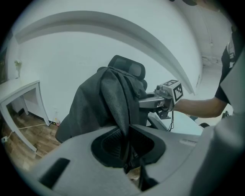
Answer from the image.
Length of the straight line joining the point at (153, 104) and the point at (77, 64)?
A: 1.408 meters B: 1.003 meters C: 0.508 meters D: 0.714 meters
D

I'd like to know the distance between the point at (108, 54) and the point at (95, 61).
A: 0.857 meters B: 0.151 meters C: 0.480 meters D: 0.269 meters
B

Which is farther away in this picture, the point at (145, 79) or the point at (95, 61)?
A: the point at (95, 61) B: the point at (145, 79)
B

